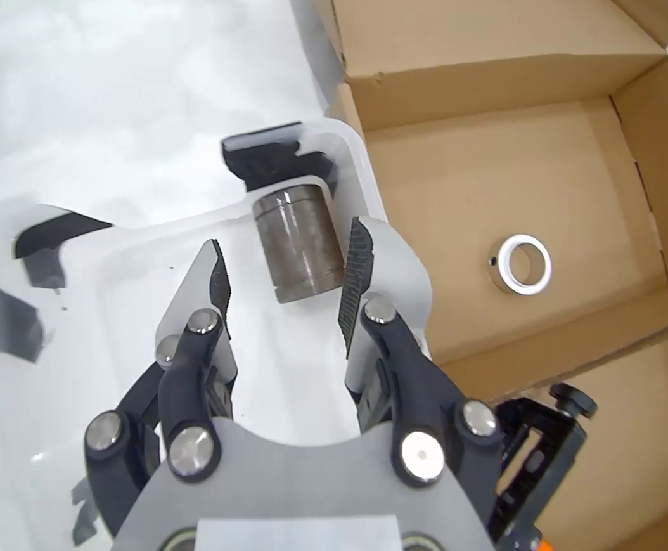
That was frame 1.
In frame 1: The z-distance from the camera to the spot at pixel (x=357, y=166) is 15.0 centimeters.
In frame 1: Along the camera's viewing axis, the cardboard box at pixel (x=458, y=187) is 25.8 centimeters out.
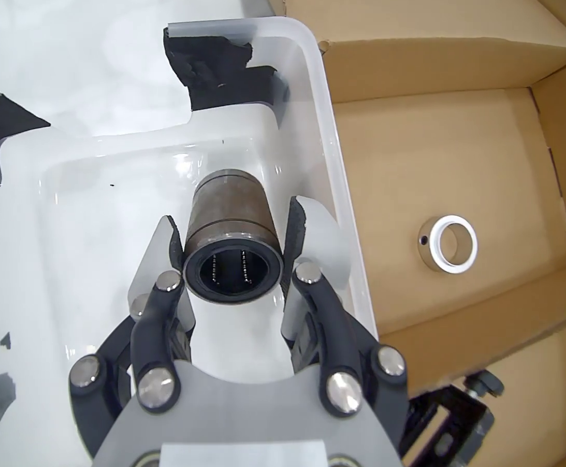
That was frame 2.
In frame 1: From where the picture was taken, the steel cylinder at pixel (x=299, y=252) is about 18.6 centimeters away.
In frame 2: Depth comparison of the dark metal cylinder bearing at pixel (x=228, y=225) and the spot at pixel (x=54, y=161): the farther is the spot at pixel (x=54, y=161).
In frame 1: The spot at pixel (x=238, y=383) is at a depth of 22.7 centimeters.
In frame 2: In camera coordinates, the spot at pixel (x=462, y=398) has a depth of 18.1 centimeters.
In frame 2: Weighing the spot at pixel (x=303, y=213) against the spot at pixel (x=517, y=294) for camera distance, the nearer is the spot at pixel (x=303, y=213).
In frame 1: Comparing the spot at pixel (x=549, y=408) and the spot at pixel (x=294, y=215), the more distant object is the spot at pixel (x=549, y=408).
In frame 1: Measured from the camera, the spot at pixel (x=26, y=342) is 20.3 centimeters away.
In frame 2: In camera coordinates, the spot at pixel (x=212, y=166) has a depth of 18.9 centimeters.
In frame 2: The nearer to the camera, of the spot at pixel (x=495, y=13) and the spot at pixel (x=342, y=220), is the spot at pixel (x=342, y=220).
